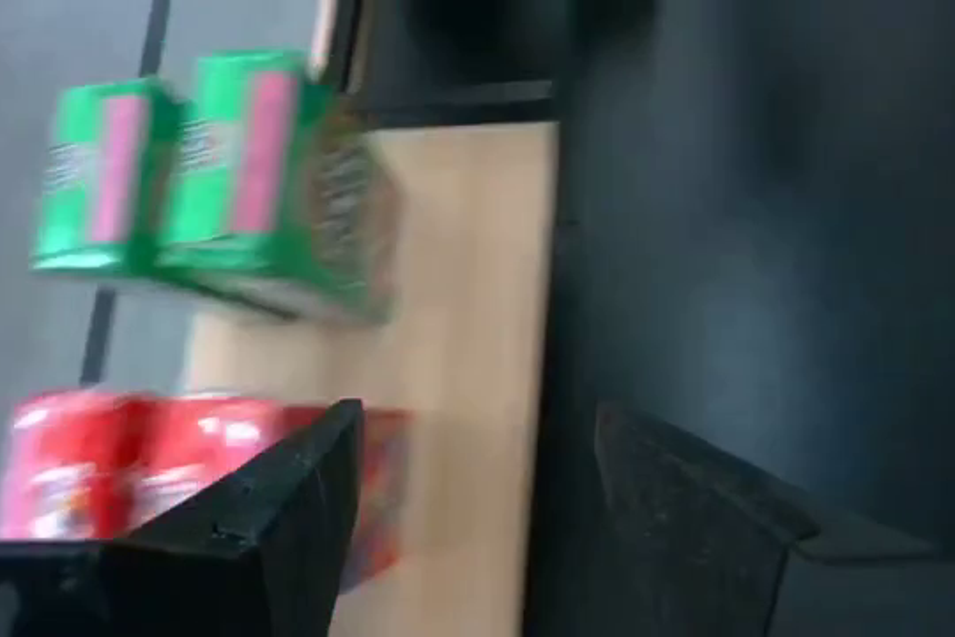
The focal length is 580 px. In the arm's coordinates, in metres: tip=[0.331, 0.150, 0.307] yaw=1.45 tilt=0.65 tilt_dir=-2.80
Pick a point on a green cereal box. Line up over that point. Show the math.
Green cereal box: pixel (280, 222)
Spot straight below the gripper: (587, 445)
Error right in the image ≈ -0.074 m
Error up in the image ≈ 0.067 m
Image right, in the arm's axes = (cos(yaw), sin(yaw)) = (cos(1.45), sin(1.45)) = (0.121, 0.993)
Image up, in the arm's axes = (-sin(yaw), cos(yaw)) = (-0.993, 0.121)
Move = error right × image right + error up × image up = -0.074 × (0.121, 0.993) + 0.067 × (-0.993, 0.121) = (-0.075, -0.065) m
Goal = tip + move = (0.331, 0.150) + (-0.075, -0.065) = (0.256, 0.085) m
Length of the move = √((-0.075)² + (-0.065)²) = 0.099 m
Lined up already (within 0.02 m)? 0.099 ≥ 0.02, so no
